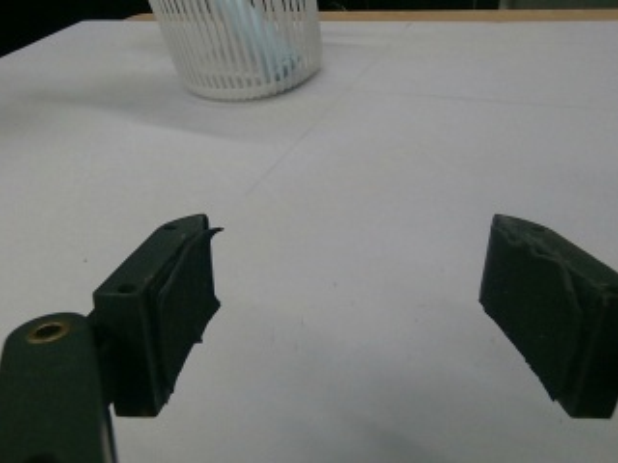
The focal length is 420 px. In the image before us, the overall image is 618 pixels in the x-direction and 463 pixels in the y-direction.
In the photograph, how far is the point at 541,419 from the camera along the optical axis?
0.13 metres

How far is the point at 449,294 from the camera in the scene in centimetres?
16.7

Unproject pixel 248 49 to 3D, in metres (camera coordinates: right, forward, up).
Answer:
(-0.043, 0.299, 0.130)

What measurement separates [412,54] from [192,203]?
22.6 centimetres

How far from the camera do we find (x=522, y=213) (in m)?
0.19

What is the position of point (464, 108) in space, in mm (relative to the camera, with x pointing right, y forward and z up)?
(100, 269, 79)

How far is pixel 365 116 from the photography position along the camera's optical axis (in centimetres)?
28.0

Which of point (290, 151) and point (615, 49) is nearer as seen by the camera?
point (290, 151)

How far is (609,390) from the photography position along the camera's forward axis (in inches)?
2.80

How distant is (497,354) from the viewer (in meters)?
0.15

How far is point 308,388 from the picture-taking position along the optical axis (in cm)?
14.8

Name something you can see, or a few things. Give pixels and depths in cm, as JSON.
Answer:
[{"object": "distant basket", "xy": [238, 49], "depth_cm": 29.7}]

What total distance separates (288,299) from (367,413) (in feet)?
0.19

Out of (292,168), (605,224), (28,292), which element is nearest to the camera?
(605,224)

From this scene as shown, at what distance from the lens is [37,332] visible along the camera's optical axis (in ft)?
0.22

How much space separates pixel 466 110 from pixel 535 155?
0.202 ft

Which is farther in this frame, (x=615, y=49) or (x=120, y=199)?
(x=615, y=49)

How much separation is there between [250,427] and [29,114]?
1.231ft
